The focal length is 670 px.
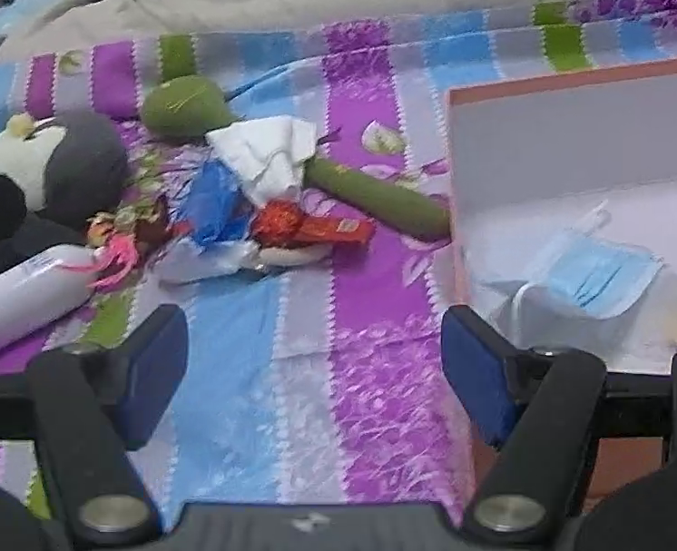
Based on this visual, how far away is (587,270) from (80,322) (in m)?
0.423

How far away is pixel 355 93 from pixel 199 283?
313mm

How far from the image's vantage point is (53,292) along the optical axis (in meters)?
0.555

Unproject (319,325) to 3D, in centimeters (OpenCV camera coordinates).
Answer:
(-1.4, 3.8, 50.9)

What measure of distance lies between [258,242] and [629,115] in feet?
1.067

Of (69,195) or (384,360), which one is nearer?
(384,360)

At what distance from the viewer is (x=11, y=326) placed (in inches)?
21.25

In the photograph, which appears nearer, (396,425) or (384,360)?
(396,425)

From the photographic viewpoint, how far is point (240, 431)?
445mm

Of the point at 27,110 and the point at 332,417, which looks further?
the point at 27,110

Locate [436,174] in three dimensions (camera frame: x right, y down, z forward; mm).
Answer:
(90, -91, 610)

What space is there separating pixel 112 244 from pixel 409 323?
28.4 cm

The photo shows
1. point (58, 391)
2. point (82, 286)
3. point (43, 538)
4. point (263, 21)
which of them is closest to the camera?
point (43, 538)

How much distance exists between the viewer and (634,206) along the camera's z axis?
1.720ft

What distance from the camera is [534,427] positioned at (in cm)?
7.7

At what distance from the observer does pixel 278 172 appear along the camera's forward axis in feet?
1.943

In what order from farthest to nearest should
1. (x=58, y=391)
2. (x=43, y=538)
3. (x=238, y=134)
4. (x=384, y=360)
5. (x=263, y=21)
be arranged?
1. (x=263, y=21)
2. (x=238, y=134)
3. (x=384, y=360)
4. (x=58, y=391)
5. (x=43, y=538)

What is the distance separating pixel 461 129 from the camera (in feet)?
1.709

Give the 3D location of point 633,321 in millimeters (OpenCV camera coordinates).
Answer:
(202, 38, 432)

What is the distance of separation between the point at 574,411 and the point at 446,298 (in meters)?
0.414

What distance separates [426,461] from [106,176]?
43.3 centimetres

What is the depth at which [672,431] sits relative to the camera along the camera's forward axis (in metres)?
0.072

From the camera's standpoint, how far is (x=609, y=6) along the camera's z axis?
74.6cm
